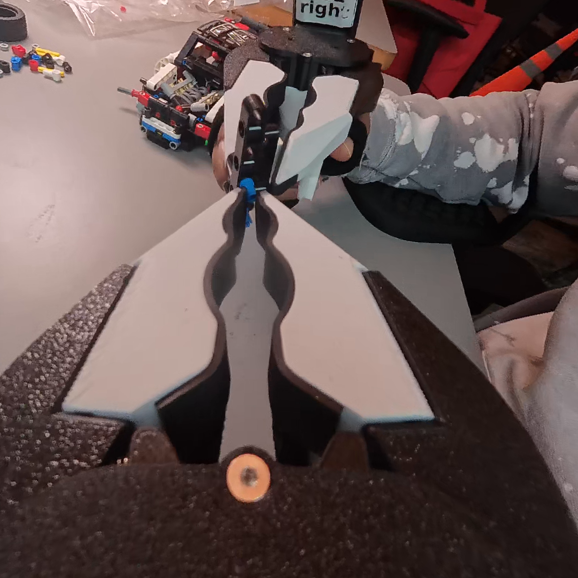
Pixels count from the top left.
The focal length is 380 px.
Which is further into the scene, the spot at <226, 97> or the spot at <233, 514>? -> The spot at <226, 97>.
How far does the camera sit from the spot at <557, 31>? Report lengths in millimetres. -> 2755 millimeters.
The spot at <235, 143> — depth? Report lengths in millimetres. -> 148 millimeters.
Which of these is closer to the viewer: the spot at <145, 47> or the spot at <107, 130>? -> The spot at <107, 130>.
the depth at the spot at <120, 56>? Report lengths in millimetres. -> 386 millimeters.
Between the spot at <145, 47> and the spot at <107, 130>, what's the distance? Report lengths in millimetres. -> 189 millimeters.
